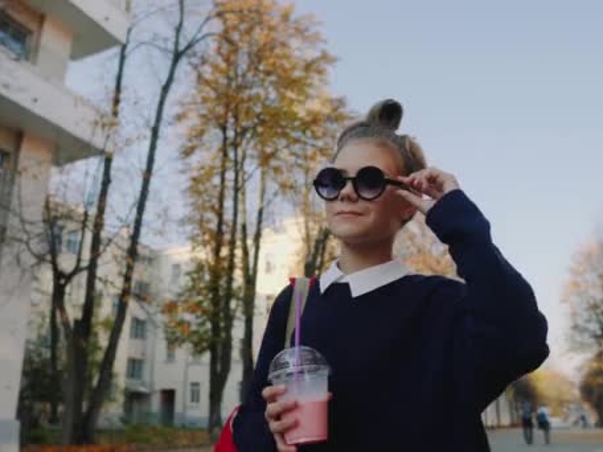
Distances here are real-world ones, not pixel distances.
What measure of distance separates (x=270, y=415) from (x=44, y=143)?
611 inches

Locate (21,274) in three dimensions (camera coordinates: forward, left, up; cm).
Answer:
(1352, 664, -115)

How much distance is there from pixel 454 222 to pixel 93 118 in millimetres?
15308

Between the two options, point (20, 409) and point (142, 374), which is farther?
point (142, 374)

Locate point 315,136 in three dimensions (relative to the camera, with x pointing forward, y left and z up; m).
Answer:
(15.95, -0.40, 2.54)

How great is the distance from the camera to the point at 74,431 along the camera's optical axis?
13189 mm

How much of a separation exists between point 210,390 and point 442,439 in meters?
16.7

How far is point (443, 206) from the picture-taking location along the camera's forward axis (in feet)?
4.85

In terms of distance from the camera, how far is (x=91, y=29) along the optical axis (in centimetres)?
1610

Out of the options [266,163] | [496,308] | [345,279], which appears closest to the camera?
[496,308]

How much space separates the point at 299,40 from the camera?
17.6m

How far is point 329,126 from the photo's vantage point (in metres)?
16.7

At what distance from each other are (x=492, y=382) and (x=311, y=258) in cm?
1636

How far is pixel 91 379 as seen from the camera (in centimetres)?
3007

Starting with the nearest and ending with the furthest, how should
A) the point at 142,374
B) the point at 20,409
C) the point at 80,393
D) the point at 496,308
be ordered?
the point at 496,308, the point at 80,393, the point at 20,409, the point at 142,374

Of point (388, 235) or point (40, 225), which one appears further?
point (40, 225)

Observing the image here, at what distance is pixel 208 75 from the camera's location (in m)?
17.3

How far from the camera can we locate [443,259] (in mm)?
24982

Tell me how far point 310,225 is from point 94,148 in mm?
7315

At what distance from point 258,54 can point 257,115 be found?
219 centimetres

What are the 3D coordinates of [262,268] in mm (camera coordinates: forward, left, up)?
(47602, 3284, -3639)

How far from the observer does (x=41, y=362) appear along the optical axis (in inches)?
1050

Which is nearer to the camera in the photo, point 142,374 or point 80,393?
point 80,393
